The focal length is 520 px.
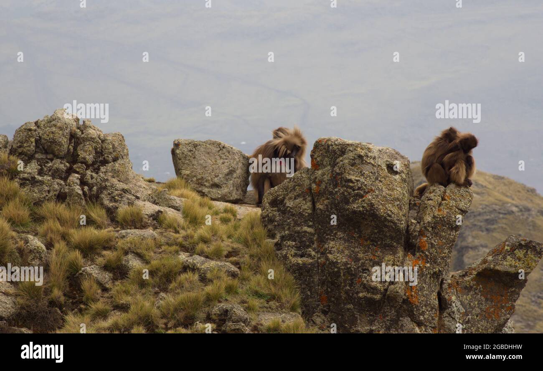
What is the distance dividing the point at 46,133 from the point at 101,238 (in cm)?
362

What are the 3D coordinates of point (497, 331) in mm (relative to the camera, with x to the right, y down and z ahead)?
(4583, 2958, 10578)

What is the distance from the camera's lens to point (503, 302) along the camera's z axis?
10.8 metres

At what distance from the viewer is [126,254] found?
10859 mm

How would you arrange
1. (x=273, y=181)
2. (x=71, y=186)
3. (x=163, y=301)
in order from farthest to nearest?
(x=273, y=181), (x=71, y=186), (x=163, y=301)

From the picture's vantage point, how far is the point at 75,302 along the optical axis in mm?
9719

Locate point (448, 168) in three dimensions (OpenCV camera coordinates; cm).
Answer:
(402, -39, 1184)

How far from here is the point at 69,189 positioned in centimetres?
1232

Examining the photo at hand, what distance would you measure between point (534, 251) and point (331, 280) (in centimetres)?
436

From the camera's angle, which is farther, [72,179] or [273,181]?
[273,181]

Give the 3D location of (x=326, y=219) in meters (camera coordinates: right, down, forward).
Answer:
(1.17, 0.71, 11.05)

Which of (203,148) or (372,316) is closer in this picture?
(372,316)

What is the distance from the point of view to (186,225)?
1222cm

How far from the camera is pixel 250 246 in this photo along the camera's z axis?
11.6m

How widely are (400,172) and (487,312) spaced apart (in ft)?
11.0

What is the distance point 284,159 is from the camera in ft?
47.4

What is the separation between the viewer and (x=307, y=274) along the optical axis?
10.7 metres

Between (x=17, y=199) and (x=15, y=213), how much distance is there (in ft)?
1.51

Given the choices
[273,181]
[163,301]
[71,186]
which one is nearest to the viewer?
[163,301]

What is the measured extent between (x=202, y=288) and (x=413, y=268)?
4178 millimetres

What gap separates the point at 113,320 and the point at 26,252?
8.47 feet

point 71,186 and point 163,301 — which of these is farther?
point 71,186
